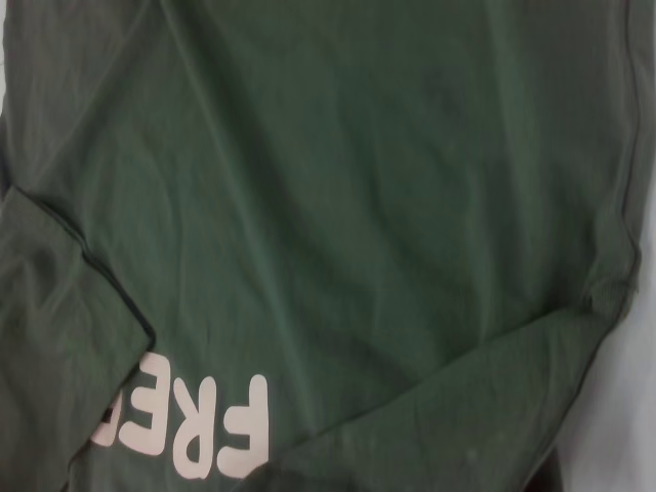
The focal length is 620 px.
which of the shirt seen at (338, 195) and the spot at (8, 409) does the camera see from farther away the spot at (8, 409)
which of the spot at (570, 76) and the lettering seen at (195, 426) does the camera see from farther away the lettering seen at (195, 426)
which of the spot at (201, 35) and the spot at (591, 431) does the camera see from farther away the spot at (201, 35)
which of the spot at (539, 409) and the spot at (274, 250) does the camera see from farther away the spot at (274, 250)
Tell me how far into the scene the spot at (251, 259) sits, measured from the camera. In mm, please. approx. 310 millimetres
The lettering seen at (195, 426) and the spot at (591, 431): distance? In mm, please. approx. 196 millimetres
